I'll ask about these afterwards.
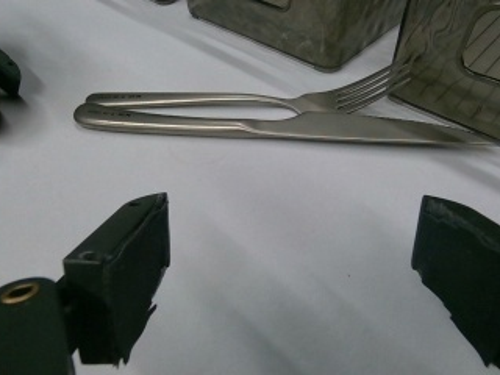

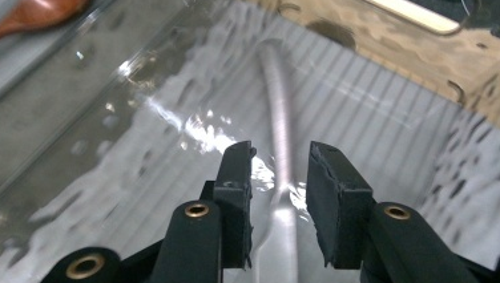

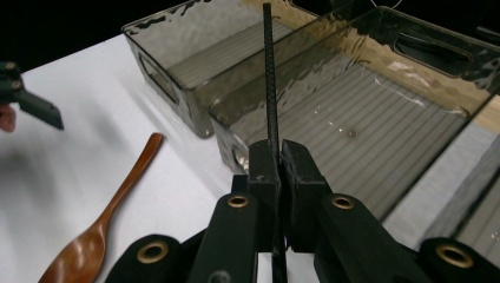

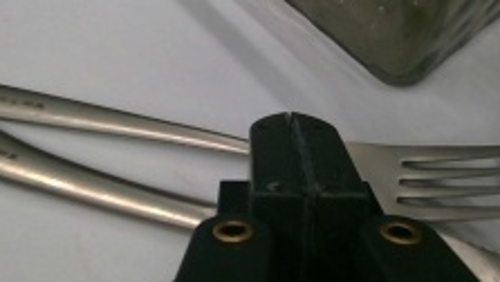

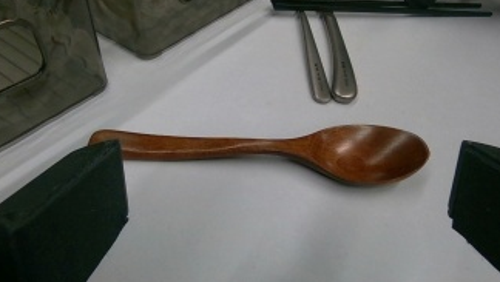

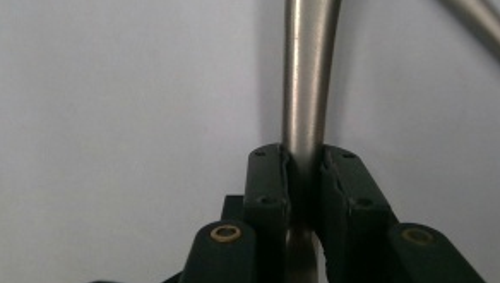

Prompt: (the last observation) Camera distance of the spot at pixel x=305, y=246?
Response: 9.0 centimeters, roughly.

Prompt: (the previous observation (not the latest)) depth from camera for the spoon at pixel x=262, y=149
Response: It's roughly 18.6 centimeters from the lens.

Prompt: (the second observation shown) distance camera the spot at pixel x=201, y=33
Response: Looks like 21.6 centimeters.

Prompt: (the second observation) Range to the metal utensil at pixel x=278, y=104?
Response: Approximately 19.4 centimeters.

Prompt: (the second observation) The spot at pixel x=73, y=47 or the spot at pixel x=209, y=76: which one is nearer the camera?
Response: The spot at pixel x=73, y=47 is closer to the camera.

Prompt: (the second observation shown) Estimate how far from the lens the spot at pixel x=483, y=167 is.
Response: Depth: 13.3 centimeters.

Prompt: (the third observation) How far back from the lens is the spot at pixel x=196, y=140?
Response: The spot at pixel x=196, y=140 sits about 29.5 centimeters away.

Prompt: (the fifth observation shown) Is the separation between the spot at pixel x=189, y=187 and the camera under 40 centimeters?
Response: Yes.

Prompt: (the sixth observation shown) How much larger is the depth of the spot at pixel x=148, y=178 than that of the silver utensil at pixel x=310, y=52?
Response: Just about 3.5 centimeters.

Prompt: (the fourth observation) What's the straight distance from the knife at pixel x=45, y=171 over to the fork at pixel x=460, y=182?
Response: They're about 12.7 centimeters apart.

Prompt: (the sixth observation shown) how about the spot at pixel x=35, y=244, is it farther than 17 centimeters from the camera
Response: No.

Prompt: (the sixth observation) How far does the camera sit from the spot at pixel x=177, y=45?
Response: Around 11.5 centimeters.

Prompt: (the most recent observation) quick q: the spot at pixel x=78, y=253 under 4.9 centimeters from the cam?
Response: No.

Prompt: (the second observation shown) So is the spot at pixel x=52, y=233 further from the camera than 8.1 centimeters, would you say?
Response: Yes.

